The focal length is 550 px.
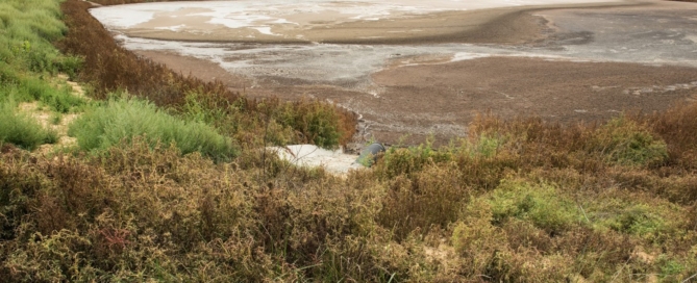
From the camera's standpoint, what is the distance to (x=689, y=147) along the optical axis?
8.00 meters

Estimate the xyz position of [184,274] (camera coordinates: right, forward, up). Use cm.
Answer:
(-103, 346, -83)

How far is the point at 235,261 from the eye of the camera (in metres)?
3.50

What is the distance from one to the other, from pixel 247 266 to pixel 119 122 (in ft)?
10.6

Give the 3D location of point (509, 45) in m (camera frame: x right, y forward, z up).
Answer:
(5.45, 18.62, 3.25)

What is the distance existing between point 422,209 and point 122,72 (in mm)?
8157

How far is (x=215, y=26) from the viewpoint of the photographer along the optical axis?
2277 cm

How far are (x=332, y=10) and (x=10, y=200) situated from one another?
981 inches

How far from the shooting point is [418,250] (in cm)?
378

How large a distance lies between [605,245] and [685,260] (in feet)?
1.86

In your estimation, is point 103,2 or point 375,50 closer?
point 375,50

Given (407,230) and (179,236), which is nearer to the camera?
(179,236)

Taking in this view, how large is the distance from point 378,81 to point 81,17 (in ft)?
45.4

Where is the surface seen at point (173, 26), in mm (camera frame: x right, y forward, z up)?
(-7289, 22984, 4794)

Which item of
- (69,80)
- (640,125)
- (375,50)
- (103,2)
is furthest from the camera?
(103,2)

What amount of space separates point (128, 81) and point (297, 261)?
25.9 ft

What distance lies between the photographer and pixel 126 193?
4.11m

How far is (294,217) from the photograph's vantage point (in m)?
3.96

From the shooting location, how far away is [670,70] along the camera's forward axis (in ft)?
47.6

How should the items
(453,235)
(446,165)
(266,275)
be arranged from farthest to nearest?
(446,165) > (453,235) > (266,275)

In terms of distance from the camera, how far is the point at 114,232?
11.9 ft

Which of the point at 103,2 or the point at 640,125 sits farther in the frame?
the point at 103,2

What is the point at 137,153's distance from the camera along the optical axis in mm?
4996
